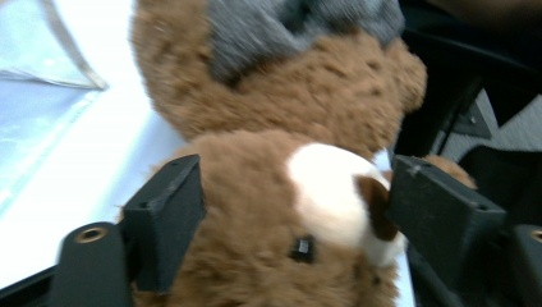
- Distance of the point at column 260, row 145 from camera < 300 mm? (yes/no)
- yes
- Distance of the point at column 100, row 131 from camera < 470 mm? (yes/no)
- yes
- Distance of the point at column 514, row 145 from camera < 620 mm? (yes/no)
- no
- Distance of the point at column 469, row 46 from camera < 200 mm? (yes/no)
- no
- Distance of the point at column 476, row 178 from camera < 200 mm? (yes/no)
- no
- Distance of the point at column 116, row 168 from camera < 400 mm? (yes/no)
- yes
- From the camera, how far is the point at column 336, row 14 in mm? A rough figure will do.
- In camera coordinates, the point at column 336, row 14 has a depth of 160 mm.
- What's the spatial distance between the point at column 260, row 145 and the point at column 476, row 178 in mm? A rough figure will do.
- The straight-line distance between the point at column 260, row 145 and the point at column 476, row 178 is 287 mm.
